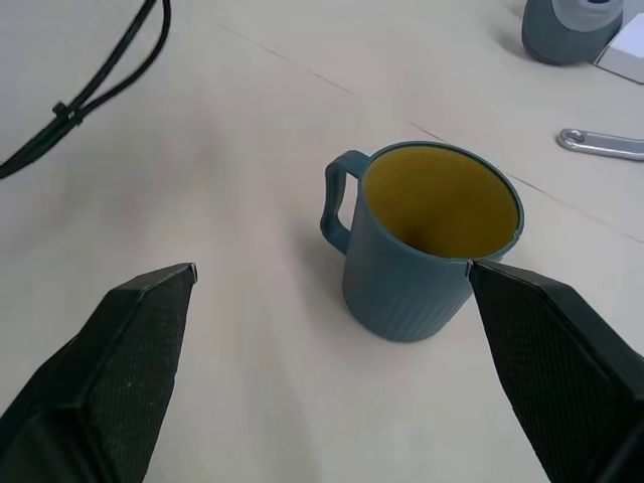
Prompt: Not the pixel distance, the real one: how far is the surface at column 415, row 319 from the surface at column 410, row 288 in cm?
Response: 3.0

Prompt: Camera distance of the surface at column 403, row 129 in cm?
Response: 36.2

Prompt: Guess how far the surface at column 363, row 198 is from the lens. Measure in cm.
Response: 18.6

Prompt: Report the depth value at the surface at column 519, row 379. Measure in cm.
Response: 7.9

